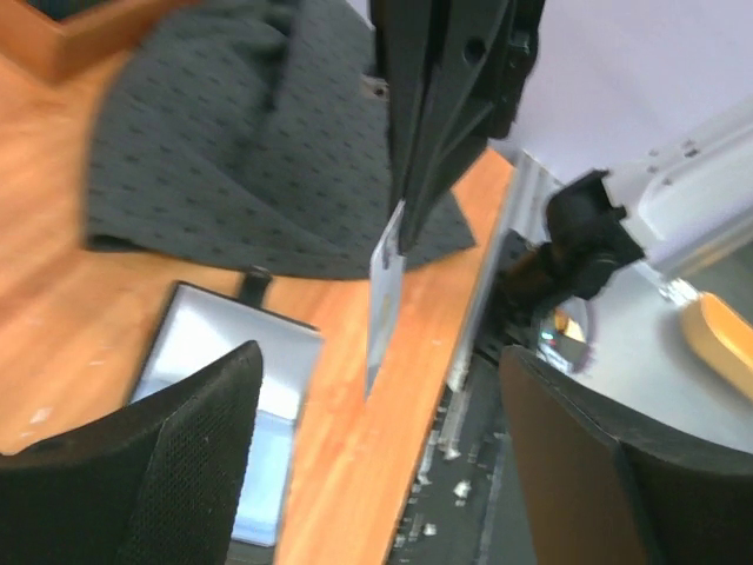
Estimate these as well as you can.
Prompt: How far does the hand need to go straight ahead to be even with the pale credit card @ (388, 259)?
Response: 60 mm

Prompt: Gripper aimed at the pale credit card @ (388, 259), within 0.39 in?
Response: No

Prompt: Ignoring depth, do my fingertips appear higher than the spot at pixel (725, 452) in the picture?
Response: Yes

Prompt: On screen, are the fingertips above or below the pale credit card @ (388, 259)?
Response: Below

